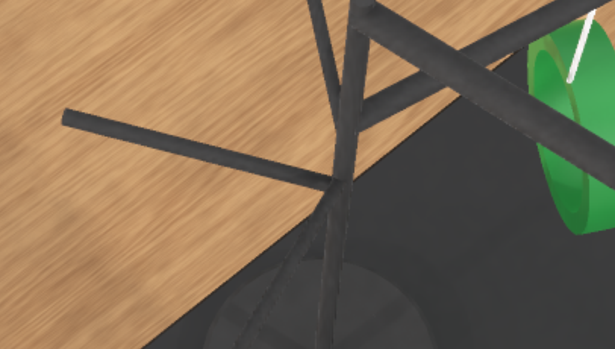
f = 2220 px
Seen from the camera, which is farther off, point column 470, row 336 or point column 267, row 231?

point column 267, row 231

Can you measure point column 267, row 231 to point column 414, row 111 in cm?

roughly 17.6 cm

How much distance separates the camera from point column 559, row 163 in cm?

roughly 104.7 cm

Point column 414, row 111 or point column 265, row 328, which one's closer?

point column 265, row 328

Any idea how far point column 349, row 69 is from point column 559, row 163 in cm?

roughly 25.5 cm

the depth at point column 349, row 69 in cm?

roughly 81.7 cm

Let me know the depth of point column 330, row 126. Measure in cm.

roughly 199.1 cm

